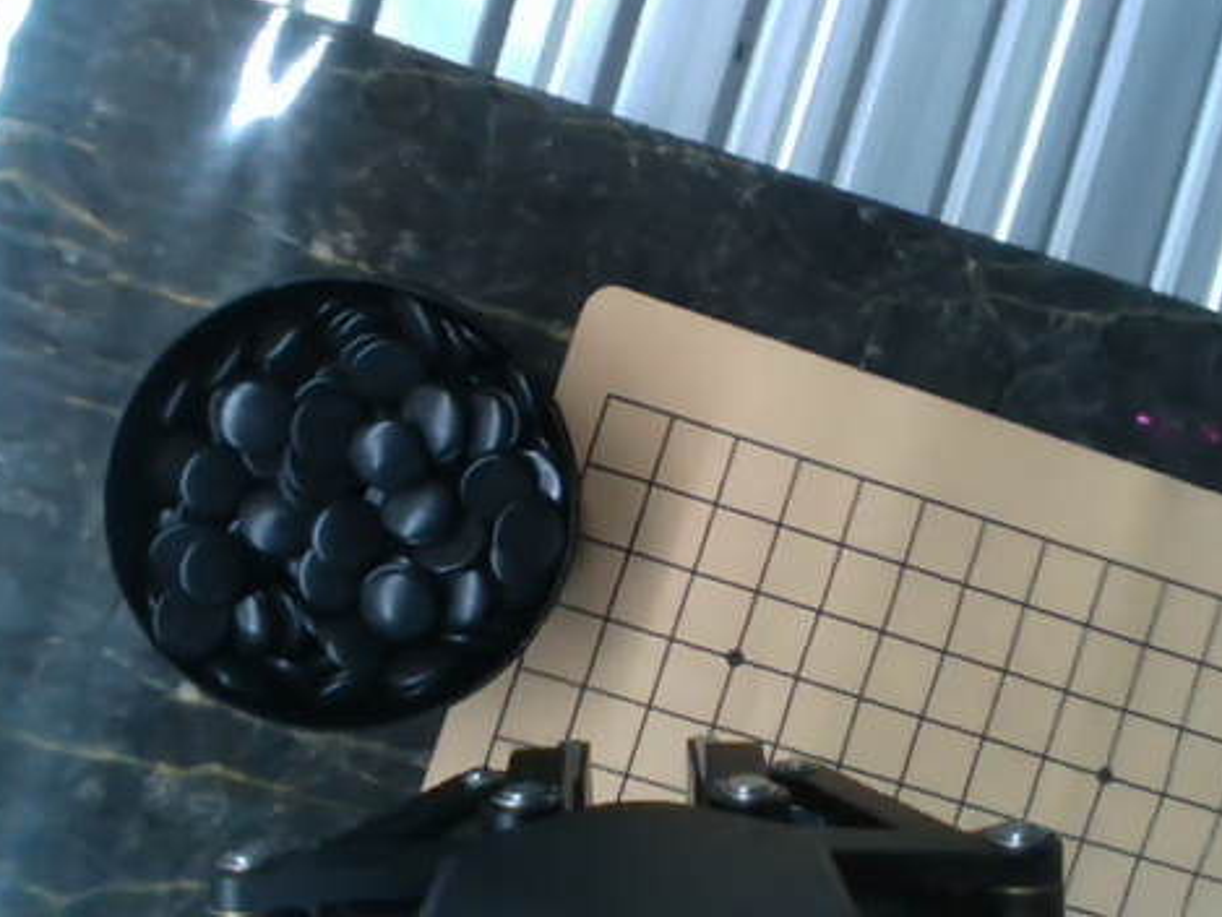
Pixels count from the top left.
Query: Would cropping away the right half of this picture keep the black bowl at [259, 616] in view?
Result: Yes
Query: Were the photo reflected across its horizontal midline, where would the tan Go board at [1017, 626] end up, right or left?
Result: Right
